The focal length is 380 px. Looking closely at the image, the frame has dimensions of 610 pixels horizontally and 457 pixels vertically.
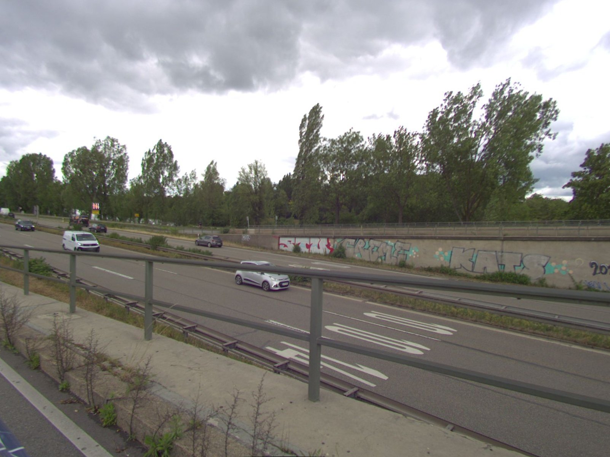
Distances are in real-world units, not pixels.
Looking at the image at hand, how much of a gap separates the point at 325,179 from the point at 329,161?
2.28m

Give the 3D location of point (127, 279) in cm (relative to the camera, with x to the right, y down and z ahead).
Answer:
(-1096, 309, 2303)

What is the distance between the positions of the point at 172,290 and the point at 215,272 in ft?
23.3

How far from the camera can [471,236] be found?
3770 cm

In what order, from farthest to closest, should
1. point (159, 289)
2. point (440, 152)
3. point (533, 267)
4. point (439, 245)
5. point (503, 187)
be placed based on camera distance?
point (440, 152) > point (503, 187) > point (439, 245) > point (533, 267) > point (159, 289)

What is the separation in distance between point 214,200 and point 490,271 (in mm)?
56611

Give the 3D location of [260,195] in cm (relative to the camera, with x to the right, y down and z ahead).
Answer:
(-801, -568, 6785)

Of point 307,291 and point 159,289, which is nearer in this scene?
point 159,289

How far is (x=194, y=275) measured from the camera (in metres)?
26.1

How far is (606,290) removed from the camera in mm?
26553

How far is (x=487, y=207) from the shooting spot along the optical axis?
135 feet

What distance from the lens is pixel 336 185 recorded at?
46.9 metres

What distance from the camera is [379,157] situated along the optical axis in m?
42.4

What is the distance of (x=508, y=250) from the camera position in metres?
30.4

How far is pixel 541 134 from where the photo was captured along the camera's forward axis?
1643 inches

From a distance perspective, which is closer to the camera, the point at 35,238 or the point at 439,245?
the point at 439,245

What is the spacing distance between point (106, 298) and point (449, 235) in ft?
109

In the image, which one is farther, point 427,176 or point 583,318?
point 427,176

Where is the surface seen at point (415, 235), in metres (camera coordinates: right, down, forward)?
(11.86, 0.71, 41.75)

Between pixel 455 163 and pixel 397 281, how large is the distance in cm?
2256

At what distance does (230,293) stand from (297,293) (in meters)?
3.93

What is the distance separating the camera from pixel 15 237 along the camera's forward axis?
48.8 metres

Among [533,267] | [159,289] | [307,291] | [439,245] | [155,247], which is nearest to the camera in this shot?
[159,289]
